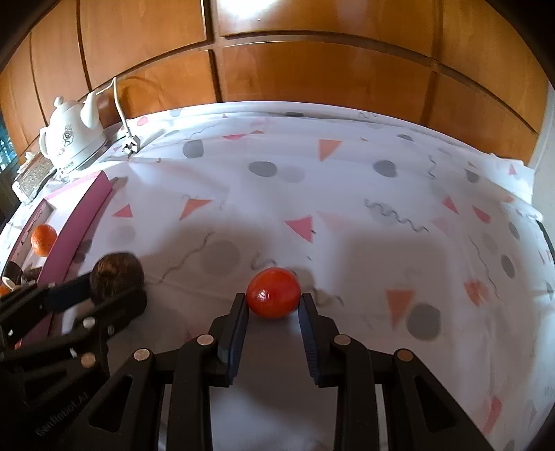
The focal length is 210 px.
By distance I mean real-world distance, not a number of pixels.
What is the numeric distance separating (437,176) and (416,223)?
0.309 ft

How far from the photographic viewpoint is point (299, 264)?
14.5 centimetres

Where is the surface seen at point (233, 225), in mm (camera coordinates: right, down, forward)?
(-31, -14, 169)

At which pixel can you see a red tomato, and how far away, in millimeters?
(274,292), 108 millimeters

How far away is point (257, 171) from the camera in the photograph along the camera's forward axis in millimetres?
211

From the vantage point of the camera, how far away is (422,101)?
0.236m

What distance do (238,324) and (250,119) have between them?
12.11 inches

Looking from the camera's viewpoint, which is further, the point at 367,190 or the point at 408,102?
the point at 408,102

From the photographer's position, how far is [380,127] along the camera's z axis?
270mm

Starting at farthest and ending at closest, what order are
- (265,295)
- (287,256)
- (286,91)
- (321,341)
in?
(286,91)
(287,256)
(265,295)
(321,341)

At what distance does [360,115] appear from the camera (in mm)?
278

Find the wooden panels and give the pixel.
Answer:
(243, 10)

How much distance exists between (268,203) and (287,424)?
16.4 centimetres

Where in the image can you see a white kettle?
(75, 138)

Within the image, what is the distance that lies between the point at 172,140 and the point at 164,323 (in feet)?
0.940

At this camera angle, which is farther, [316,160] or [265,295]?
[316,160]

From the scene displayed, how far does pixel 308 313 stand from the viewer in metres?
0.096

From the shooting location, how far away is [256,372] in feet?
0.331

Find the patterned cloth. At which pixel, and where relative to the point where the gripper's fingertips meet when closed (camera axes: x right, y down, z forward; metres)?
(347,193), offset (0.069, -0.082, 0.059)

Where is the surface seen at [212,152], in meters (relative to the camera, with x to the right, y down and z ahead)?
(-0.071, -0.107, 0.231)

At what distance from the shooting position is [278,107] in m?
0.305
